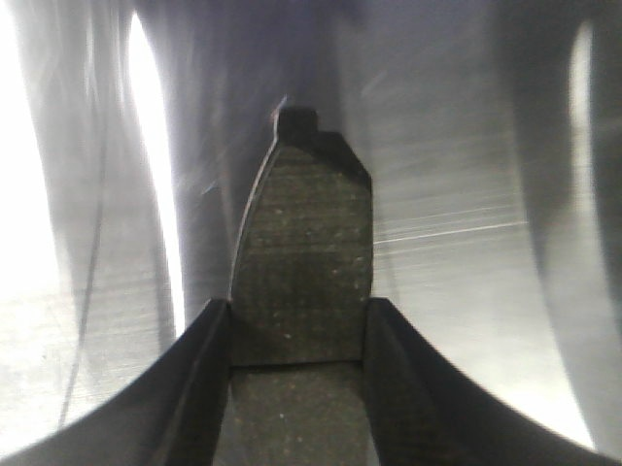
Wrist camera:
> Distance of the surface at [171, 221] from the lens?
(a) 505 millimetres
(b) 805 millimetres
(c) 317 millimetres
(d) 199 millimetres
d
> What depth does the camera see the surface at [53, 209] at?
(a) 112 millimetres
(b) 199 millimetres
(c) 354 millimetres
(d) 63 millimetres
b
> Nearer to camera: the surface at [193, 451], or the surface at [579, 127]?
(a) the surface at [193, 451]
(b) the surface at [579, 127]
a
> How far back from the lens is the surface at [455, 318]?
(a) 115 millimetres
(b) 600 millimetres
(c) 200 millimetres
(d) 346 millimetres
c
> Report the depth value at the surface at [34, 196].
(a) 101 millimetres
(b) 198 millimetres
b
